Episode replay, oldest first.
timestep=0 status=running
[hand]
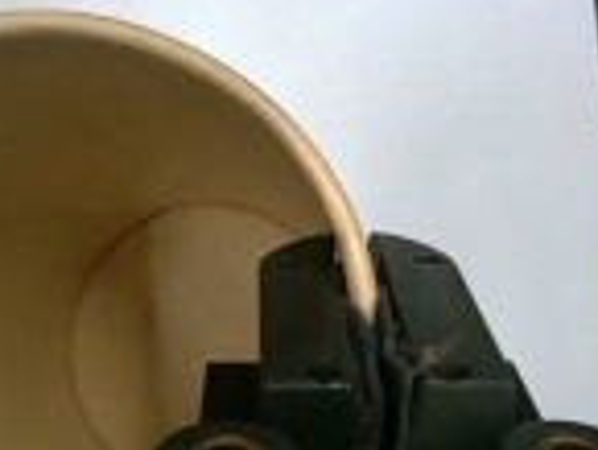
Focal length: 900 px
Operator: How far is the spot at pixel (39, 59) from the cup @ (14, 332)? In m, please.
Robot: 0.082
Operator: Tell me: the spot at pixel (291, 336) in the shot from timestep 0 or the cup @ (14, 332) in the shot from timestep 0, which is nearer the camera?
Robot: spot at pixel (291, 336) in the shot from timestep 0
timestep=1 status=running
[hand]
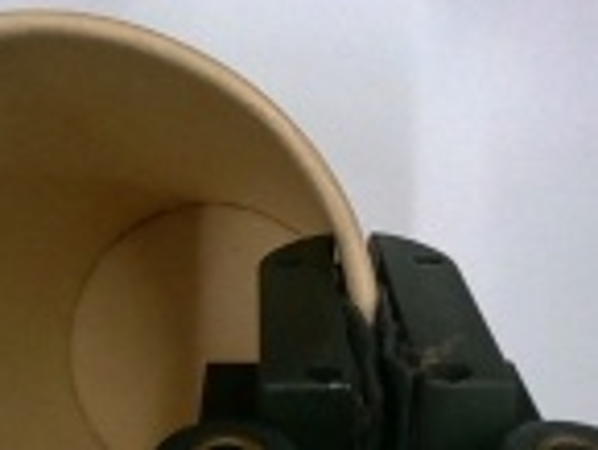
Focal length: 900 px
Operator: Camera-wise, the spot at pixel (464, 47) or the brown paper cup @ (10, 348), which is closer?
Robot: brown paper cup @ (10, 348)
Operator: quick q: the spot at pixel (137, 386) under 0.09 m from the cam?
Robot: No
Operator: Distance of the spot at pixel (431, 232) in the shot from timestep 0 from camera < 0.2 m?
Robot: No
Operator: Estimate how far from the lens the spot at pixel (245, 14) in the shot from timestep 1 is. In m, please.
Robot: 0.403
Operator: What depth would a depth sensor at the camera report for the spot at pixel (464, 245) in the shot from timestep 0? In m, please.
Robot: 0.317
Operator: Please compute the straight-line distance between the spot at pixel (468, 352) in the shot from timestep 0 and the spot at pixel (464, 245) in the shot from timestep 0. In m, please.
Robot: 0.239
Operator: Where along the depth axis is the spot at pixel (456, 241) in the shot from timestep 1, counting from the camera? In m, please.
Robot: 0.379
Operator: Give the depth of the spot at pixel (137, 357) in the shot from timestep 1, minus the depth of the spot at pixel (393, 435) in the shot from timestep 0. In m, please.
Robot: 0.108
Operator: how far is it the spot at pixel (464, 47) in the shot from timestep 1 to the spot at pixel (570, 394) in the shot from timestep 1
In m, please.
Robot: 0.152
